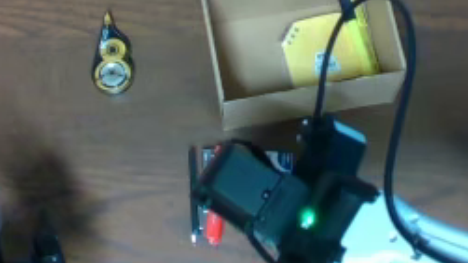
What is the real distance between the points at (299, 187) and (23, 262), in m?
0.25
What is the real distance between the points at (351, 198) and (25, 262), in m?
0.30
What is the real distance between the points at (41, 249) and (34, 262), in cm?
2.7
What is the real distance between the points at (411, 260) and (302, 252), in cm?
8.4
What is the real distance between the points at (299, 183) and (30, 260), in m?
0.25
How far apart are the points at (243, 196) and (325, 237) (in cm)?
8.4
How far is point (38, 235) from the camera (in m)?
0.74
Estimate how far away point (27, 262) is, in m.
0.72
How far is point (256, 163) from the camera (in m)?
0.65
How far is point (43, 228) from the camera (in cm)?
75.9
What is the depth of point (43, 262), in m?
0.75
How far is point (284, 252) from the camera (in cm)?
60.0
